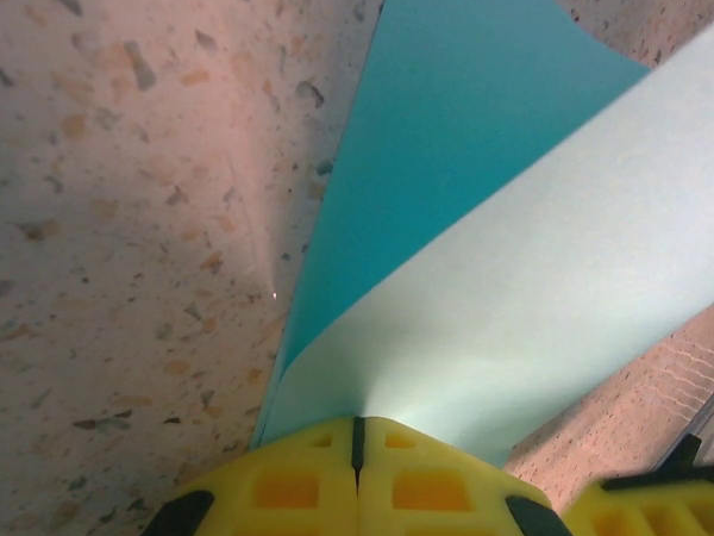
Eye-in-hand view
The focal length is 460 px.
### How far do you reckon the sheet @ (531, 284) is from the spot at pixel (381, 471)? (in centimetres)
That's roughly 6.7 centimetres.

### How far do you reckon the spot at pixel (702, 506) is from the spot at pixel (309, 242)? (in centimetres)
That's roughly 12.1 centimetres.

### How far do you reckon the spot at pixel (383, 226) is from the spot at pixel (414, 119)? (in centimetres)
That's roughly 1.8 centimetres.

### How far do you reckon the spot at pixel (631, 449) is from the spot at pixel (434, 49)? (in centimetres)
That's roughly 28.9 centimetres.

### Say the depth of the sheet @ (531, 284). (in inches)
Looks like 4.6 inches.

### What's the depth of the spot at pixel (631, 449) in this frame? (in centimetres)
Roughly 27.4 centimetres.

